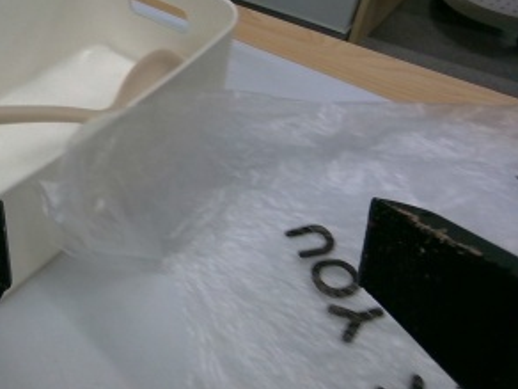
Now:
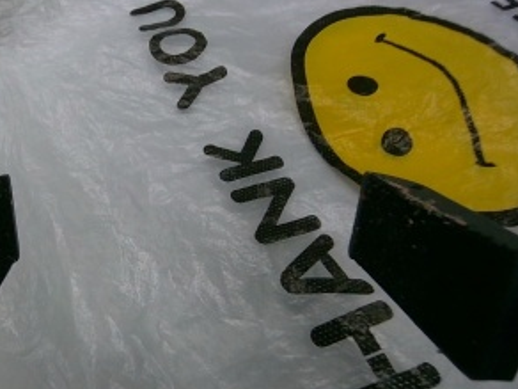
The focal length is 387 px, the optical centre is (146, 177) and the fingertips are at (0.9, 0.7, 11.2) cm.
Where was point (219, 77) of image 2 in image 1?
[375, 315]
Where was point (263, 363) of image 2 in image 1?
out of view
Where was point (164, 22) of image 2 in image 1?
[318, 249]
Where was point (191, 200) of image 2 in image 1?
out of view
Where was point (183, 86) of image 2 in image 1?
[345, 319]
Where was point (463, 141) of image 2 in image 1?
out of view
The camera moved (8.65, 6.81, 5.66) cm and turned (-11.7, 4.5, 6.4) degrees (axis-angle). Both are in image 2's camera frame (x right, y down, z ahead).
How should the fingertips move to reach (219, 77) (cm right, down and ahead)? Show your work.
Match in image 1: (375, 315)
Lens distortion: small
With the camera's turn undone = (375, 315) rotated by (11.7, -4.5, -6.4) degrees = (336, 205)
Parallax in y = 205 - 77 = 128 px
Pixels from centre = 205 - 177 = 28 px
Depth = (focal length * move down - pixels from centre * move ahead) / parallax = (387 * 6.81 - 28 * 5.66) / 128 = (2635.47 - 158.48) / 128 = 2476.99 / 128 = 19.4 cm
Right of the camera = (x - centre x) * depth / focal length = (219 - 146) * 19.4 / 387 = 3.7 cm
Down from the camera = (y - centre y) * depth / focal length = (77 - 177) * 19.4 / 387 = -5.0 cm
From the fingertips = (right, down, depth) - fingertips = (3.7, -5.0, 19.4) - (0.9, 0.7, 11.2) = (2.8, -5.7, 8.2) cm
If I closed now, would that point be between the fingertips? no
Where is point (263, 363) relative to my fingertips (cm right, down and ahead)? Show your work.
Match in image 1: out of view, so can't triangulate
Estimated depth ~ 12.5 cm
Right of the camera = (x - centre x) * depth / focal length = (263 - 146) * 12.5 / 387 = 3.8 cm
Down from the camera = (y - centre y) * depth / focal length = (363 - 177) * 12.5 / 387 = 6.0 cm
From the fingertips = (right, down, depth) - fingertips = (3.8, 6.0, 12.5) - (0.9, 0.7, 11.2) = (2.9, 5.3, 1.3) cm
If I closed now, would that point be between the fingertips? no
